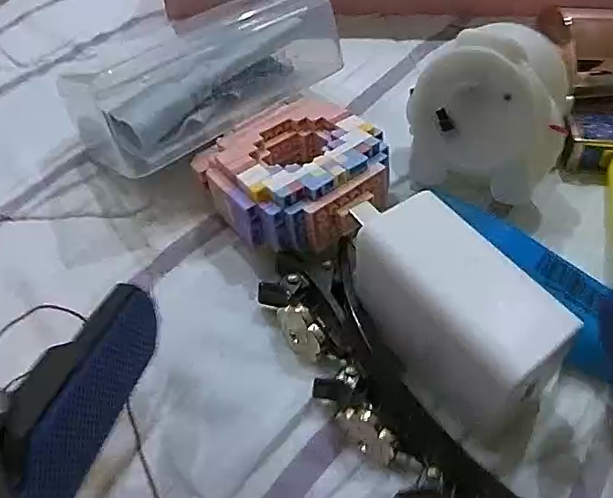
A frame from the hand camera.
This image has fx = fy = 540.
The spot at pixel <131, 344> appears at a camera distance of 10.5 cm.
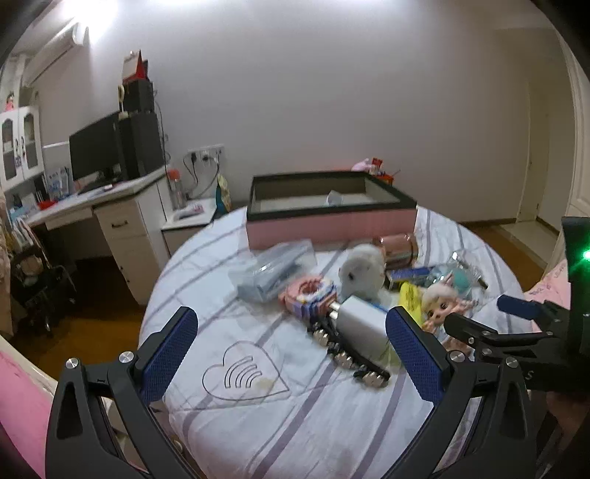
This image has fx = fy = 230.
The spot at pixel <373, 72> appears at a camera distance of 113.6 cm.
